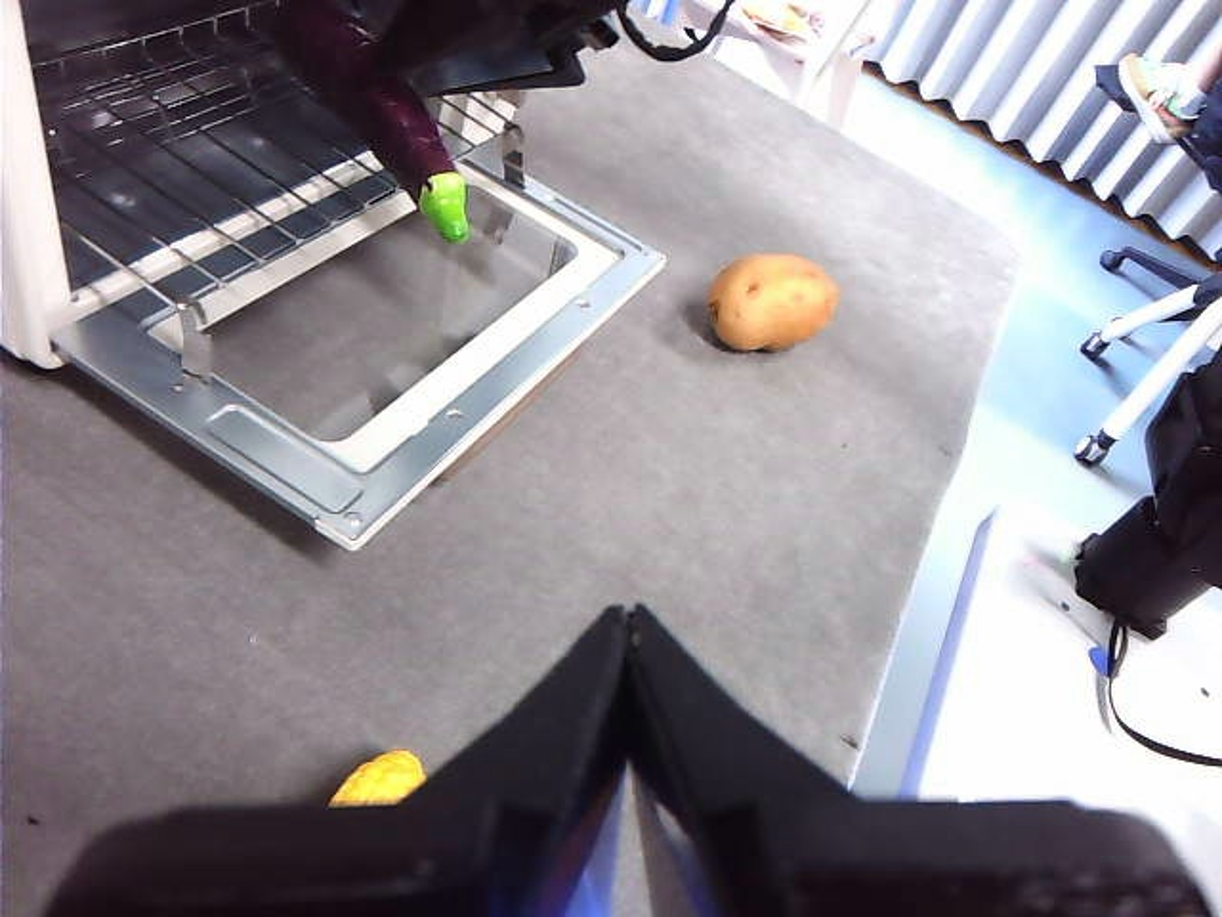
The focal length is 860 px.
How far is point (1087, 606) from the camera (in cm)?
52.7
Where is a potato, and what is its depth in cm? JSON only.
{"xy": [772, 302], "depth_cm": 55.2}
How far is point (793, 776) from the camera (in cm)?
8.2
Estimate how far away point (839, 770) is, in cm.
40.5
